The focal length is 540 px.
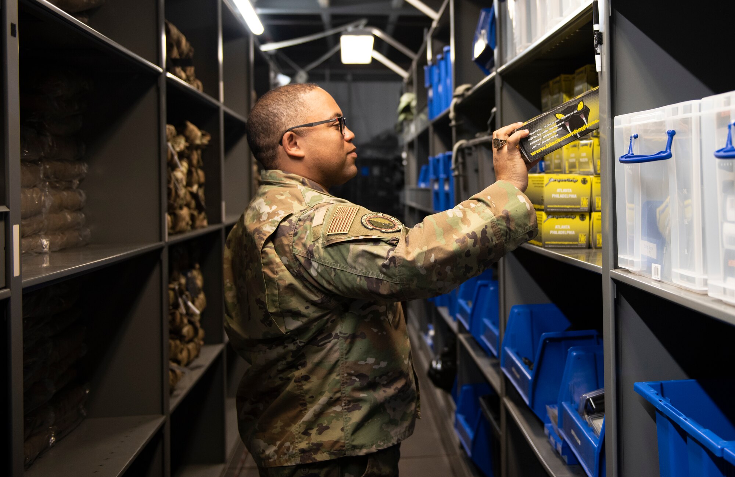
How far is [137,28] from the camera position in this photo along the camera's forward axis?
1.92 metres

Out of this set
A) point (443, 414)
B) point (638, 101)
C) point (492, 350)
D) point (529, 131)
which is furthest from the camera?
point (443, 414)

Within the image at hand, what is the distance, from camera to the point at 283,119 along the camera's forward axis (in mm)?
1563

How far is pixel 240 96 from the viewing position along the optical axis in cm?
370

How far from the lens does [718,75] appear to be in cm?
114

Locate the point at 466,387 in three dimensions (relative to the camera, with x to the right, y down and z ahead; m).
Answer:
(0.55, 0.83, 2.99)

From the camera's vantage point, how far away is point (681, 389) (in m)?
1.08

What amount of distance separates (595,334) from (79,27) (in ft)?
5.59

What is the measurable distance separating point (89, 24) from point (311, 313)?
129 centimetres

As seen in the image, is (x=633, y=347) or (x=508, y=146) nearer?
(x=633, y=347)

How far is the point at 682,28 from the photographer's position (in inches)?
44.2

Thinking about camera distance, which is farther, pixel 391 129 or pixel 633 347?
pixel 391 129

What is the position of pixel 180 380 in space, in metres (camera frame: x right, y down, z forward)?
(-0.84, 0.64, 2.43)

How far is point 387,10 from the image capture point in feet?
16.8

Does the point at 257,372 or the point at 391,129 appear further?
the point at 391,129

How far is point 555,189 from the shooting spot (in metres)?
1.64

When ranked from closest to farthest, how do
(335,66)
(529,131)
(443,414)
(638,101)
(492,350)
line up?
(638,101) < (529,131) < (492,350) < (443,414) < (335,66)

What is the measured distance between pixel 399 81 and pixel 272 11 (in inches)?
108

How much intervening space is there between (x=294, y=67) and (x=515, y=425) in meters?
5.98

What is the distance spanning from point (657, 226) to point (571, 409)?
74 cm

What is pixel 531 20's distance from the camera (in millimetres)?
1769

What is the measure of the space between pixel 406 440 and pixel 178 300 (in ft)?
5.50

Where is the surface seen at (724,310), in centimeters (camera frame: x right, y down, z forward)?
(52, 10, 79)
